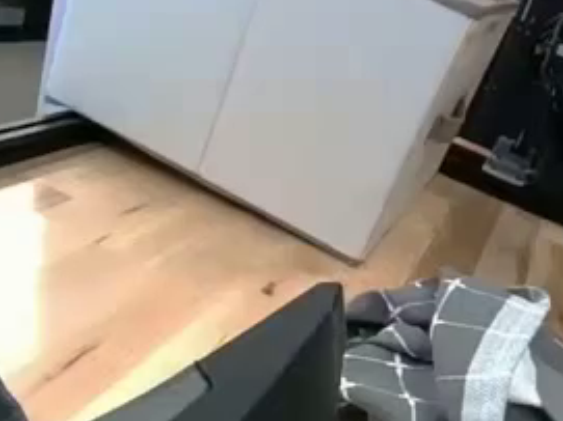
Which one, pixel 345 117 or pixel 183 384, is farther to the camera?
pixel 345 117

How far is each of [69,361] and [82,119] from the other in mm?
283

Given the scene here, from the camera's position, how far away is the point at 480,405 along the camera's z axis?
27.5 cm

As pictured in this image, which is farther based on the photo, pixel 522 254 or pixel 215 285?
pixel 522 254

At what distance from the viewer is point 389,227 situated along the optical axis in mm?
563

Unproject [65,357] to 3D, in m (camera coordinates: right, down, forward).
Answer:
(-0.098, 0.069, 0.343)

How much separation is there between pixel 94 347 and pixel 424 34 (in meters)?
0.267

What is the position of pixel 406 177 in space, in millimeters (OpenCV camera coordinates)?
(96, -25, 509)

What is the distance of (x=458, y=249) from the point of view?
564mm

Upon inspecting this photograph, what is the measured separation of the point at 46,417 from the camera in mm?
307

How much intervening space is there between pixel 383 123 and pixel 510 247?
21.8 cm

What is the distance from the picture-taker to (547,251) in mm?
610

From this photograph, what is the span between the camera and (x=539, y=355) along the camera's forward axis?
326 mm

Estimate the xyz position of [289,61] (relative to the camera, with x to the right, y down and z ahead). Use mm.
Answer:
(7, -104, 473)

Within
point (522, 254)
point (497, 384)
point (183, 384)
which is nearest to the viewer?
point (183, 384)

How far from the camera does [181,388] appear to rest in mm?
71

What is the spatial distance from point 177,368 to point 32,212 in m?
0.162

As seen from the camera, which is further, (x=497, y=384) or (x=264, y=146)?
(x=264, y=146)

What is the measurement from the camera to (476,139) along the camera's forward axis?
33.65 inches

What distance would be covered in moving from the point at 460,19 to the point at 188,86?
0.206 metres

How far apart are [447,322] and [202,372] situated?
25.9 centimetres

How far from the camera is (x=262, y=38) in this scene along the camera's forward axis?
47.5 centimetres

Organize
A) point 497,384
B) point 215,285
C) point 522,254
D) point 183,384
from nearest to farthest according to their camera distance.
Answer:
point 183,384 < point 497,384 < point 215,285 < point 522,254
